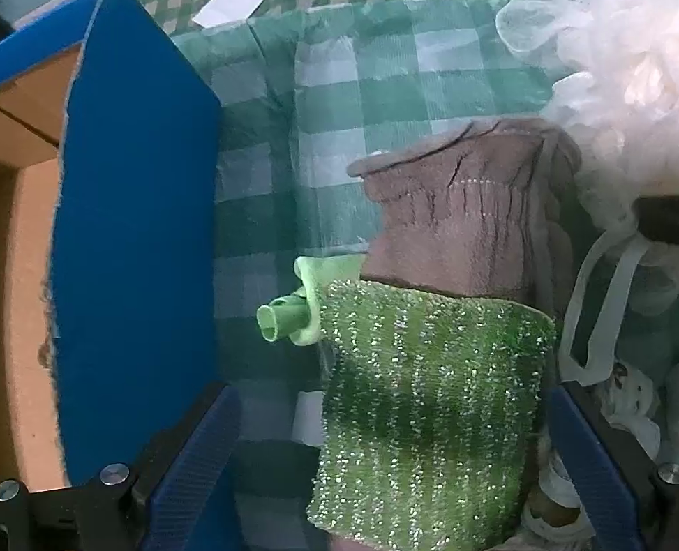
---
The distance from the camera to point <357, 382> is 5.2 inches.
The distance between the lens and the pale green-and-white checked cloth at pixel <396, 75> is 8.2 inches.
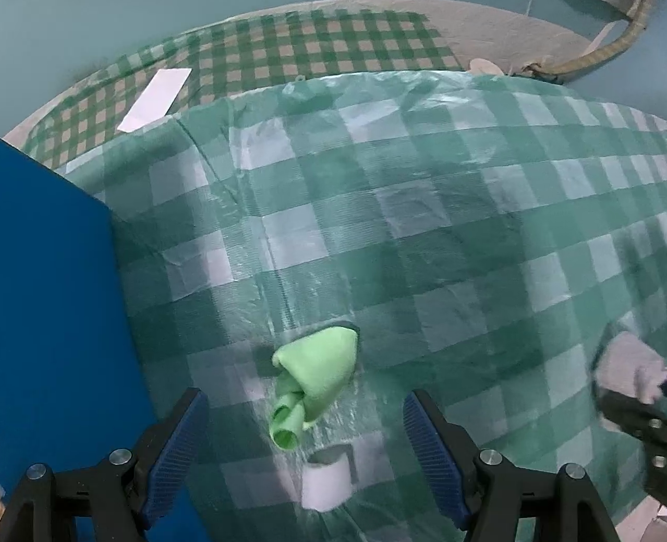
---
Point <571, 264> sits 6.5 inches from the camera.
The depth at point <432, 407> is 3.6 inches.
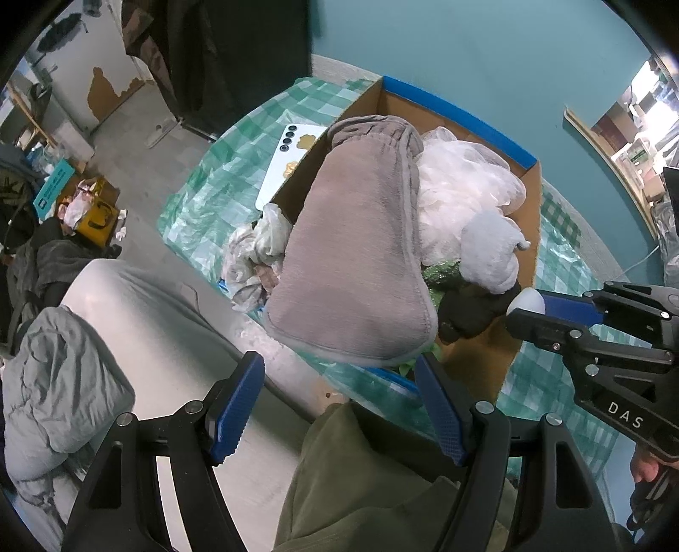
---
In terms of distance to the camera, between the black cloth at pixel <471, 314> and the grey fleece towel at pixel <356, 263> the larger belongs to the black cloth.
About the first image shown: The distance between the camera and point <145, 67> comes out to 5.7 inches.
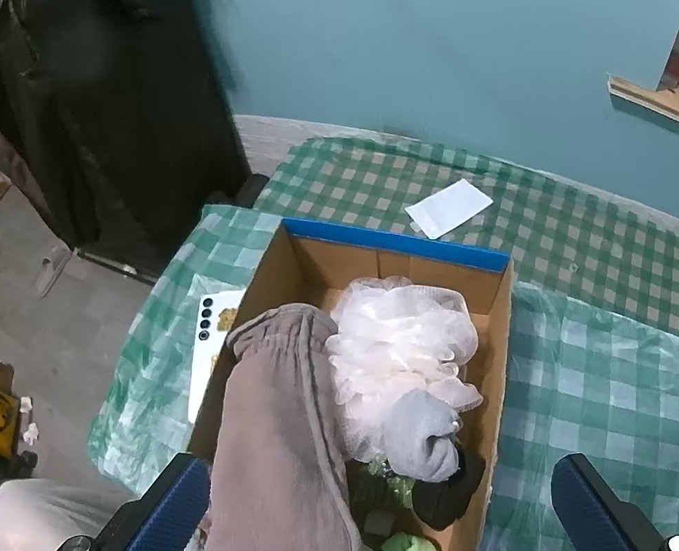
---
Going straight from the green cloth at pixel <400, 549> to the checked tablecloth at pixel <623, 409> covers 10.9 inches.
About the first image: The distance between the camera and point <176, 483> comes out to 2.9 inches.
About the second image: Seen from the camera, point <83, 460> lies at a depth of 2.8 inches.
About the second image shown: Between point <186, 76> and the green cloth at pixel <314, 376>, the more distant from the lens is point <186, 76>.
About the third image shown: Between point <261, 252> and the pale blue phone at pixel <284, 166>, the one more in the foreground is point <261, 252>.
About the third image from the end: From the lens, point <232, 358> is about 5.8 inches away.
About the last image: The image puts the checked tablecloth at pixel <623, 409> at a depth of 14.3 inches.
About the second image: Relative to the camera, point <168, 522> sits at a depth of 3.9 inches.
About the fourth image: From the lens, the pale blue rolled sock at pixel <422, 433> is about 9.9 inches away.
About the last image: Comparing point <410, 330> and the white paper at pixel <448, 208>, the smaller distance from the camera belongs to point <410, 330>.
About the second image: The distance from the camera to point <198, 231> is 6.3 inches.
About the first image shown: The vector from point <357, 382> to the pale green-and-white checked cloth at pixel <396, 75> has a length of 6.3 inches.
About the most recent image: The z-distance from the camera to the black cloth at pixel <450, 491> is 11.0 inches.
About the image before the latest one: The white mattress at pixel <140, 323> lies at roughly 20.5 inches from the camera.
